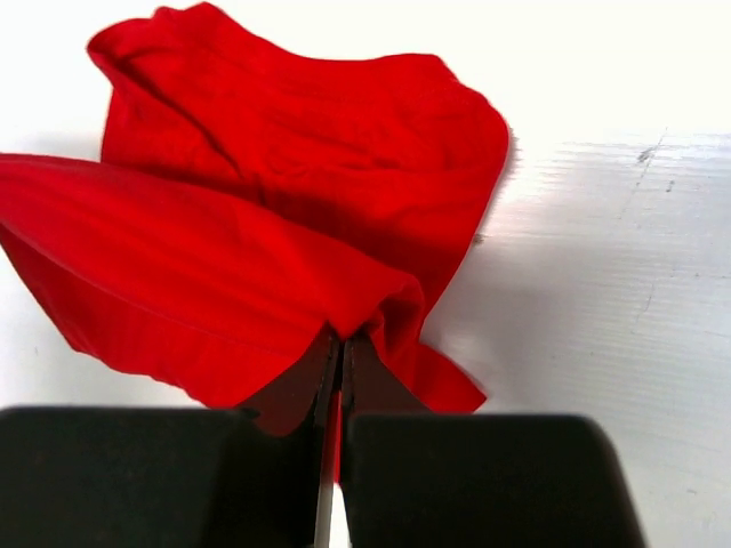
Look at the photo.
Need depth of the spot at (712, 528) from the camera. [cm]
Approximately 19.9cm.
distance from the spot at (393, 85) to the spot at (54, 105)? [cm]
Approximately 24.9cm.
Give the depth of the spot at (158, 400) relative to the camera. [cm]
Approximately 34.3cm.
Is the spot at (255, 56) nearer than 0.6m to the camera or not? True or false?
True.
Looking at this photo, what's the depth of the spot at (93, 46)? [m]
Approximately 0.257m.
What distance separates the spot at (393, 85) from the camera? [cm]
Approximately 20.3cm.
